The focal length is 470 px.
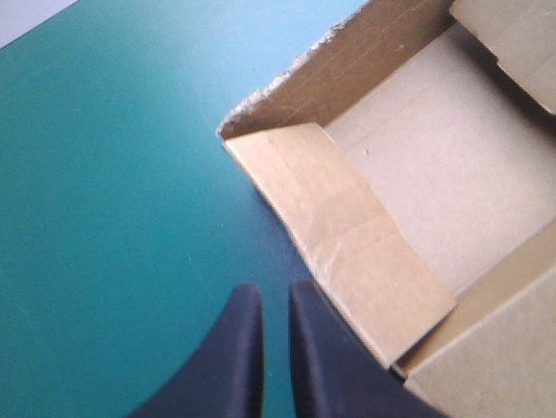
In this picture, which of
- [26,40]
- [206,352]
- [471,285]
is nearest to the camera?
[206,352]

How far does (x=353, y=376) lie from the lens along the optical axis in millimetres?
77

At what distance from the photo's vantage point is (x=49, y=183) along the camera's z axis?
1.435 ft

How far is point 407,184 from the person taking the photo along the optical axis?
1.202 ft

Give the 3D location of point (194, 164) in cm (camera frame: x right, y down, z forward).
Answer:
(-7.4, -3.9, 41.5)

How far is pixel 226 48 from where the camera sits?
17.03 inches

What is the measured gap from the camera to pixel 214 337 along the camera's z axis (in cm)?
9.0

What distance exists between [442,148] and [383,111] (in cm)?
5.3

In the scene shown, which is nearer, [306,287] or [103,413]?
[306,287]

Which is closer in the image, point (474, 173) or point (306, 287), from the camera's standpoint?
point (306, 287)

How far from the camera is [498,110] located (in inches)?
14.44

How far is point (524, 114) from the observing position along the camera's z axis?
36.4cm

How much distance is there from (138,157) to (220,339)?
36.4cm

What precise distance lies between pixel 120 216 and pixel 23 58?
0.204 meters

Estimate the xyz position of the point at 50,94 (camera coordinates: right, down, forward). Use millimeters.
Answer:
(-221, -111, 457)

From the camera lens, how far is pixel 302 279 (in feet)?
1.249

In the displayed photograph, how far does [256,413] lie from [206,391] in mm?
36

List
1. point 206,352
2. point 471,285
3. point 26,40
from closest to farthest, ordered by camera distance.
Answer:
point 206,352
point 471,285
point 26,40

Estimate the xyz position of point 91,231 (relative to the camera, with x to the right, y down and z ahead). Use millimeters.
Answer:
(-165, 19, 420)

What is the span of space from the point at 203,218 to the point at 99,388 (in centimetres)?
16.1

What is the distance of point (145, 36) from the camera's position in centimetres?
45.1

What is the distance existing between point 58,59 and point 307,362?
47.4cm

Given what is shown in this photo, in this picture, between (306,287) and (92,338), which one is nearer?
(306,287)
